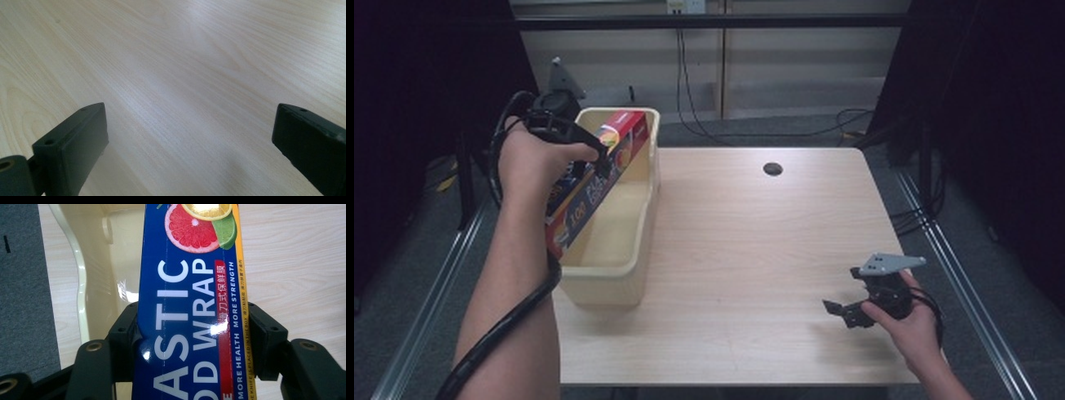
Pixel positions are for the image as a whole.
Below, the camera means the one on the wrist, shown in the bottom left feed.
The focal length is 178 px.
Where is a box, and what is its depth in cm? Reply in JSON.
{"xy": [189, 322], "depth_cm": 8.3}
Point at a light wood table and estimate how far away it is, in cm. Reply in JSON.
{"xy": [294, 265], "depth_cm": 41.6}
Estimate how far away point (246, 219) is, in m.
0.41
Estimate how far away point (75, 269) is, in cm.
36.1
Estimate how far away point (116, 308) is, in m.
0.35
